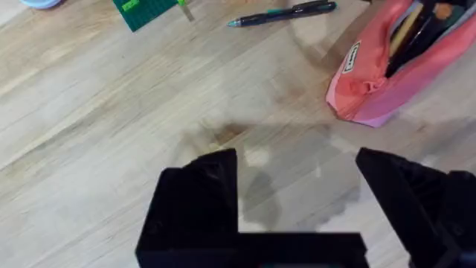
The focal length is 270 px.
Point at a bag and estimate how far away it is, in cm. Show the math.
Pixel: (402, 71)
Opposite edges: (372, 19), (428, 82)
Size in the image = sqrt((428 - 372)^2 + (82 - 19)^2) = 84 px
Real size: about 9.1 cm
Distance from the camera = focal length * real size / size in the image = 270 * 9.1 / 84 = 29.2 cm
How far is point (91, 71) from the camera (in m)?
0.381
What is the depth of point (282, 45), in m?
0.367
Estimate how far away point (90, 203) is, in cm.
36.9
